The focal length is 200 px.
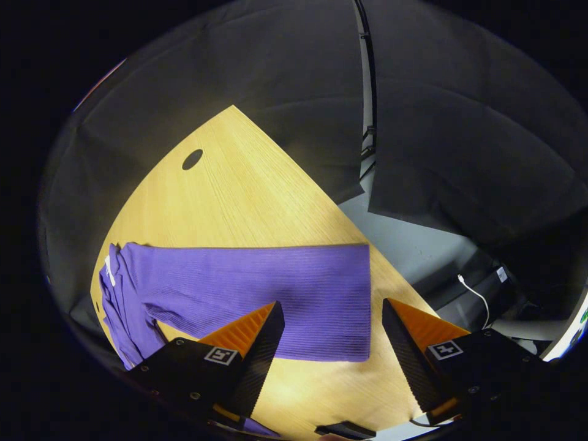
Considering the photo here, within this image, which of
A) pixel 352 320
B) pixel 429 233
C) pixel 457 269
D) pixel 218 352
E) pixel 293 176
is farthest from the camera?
pixel 429 233

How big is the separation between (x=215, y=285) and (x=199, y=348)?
0.136 metres

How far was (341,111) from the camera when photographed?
1.576ft

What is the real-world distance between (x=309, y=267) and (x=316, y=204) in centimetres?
7.0

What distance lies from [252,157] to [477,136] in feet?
1.672

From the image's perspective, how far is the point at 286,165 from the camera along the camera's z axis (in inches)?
9.08

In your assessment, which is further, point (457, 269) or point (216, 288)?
point (457, 269)

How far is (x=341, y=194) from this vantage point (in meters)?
0.979

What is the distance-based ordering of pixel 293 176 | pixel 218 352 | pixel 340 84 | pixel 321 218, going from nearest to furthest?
pixel 218 352 < pixel 321 218 < pixel 293 176 < pixel 340 84

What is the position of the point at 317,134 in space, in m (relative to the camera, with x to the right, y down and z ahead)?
(0.065, -0.309, 0.560)

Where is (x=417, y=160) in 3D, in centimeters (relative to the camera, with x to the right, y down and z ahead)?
(39.8, -23.2, 52.4)

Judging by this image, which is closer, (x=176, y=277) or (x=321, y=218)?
(x=321, y=218)

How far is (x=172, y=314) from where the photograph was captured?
203 millimetres

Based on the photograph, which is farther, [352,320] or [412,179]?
[412,179]

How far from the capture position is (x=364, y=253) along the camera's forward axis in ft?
0.519

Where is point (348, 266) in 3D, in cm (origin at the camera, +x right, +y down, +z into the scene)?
(4.6, 4.5, 15.8)

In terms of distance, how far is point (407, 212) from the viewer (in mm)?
779

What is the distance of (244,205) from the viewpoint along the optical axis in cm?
22.4

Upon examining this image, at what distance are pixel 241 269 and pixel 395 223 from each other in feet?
2.596

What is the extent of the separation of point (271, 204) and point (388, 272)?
5.51 inches

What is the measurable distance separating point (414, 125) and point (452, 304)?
63.2 centimetres

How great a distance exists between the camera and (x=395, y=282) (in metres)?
0.140

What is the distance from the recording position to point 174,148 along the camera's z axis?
382 millimetres
